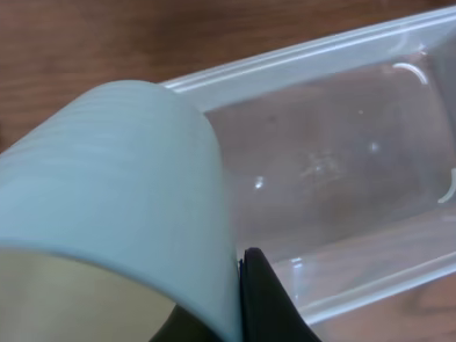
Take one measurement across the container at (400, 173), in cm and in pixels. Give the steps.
True size ~ 18.8 cm
Opposite edges: (337, 35), (427, 280)
Size in pixels = sqrt((427 - 337)**2 + (280 - 35)**2) = 261 px
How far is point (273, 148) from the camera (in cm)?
36.1
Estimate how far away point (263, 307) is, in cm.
6.4
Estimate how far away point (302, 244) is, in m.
0.357
